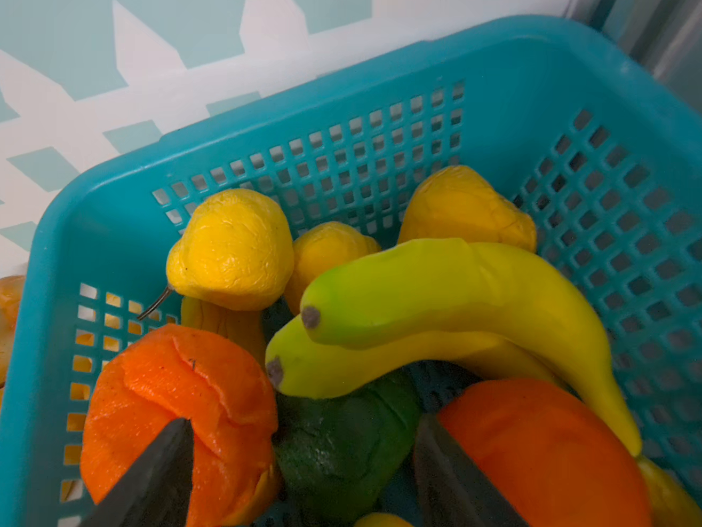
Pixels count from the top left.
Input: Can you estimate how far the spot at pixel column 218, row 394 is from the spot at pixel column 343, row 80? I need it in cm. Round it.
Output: The estimated distance from the spot at pixel column 218, row 394 to the spot at pixel column 343, row 80 is 14 centimeters.
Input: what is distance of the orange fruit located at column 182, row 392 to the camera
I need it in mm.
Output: The orange fruit located at column 182, row 392 is at a depth of 118 millimeters.
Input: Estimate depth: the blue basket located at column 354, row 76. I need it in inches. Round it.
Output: From the viewpoint of this photo, the blue basket located at column 354, row 76 is 7 inches away.
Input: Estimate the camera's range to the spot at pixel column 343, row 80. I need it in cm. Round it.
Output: Measured from the camera, the spot at pixel column 343, row 80 is 17 centimeters away.
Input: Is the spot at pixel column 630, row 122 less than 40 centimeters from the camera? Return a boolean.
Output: True
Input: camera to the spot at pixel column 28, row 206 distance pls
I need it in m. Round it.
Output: The spot at pixel column 28, row 206 is at a depth of 0.21 meters.
